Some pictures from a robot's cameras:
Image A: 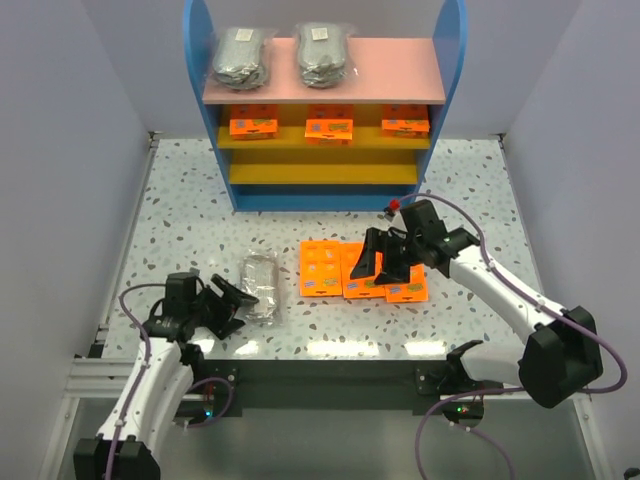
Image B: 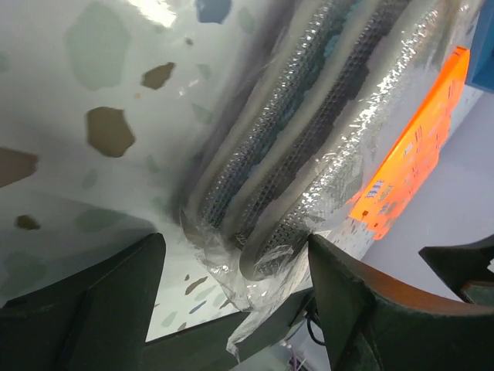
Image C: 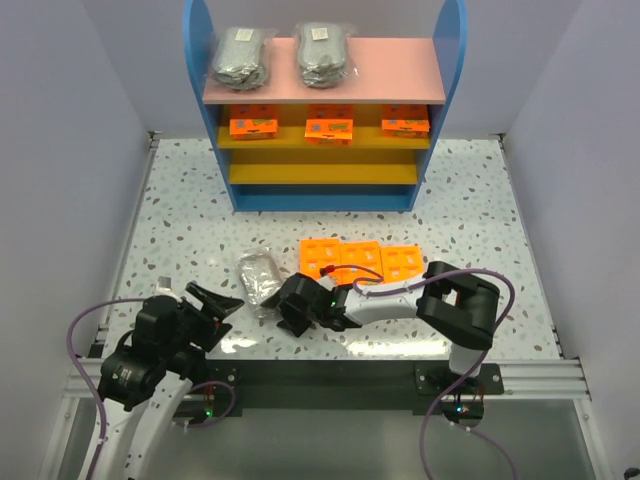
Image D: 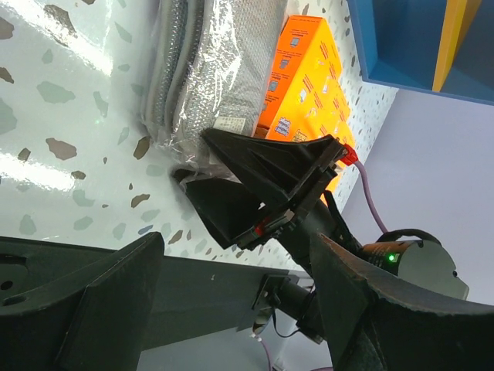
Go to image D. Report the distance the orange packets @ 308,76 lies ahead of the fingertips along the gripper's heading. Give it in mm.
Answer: 233
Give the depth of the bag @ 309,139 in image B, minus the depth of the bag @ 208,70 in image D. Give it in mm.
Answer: -89
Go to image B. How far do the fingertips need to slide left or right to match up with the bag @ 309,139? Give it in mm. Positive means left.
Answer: -30
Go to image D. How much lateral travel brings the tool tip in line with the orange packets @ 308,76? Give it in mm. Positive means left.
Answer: -73
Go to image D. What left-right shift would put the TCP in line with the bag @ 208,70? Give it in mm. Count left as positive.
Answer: 20
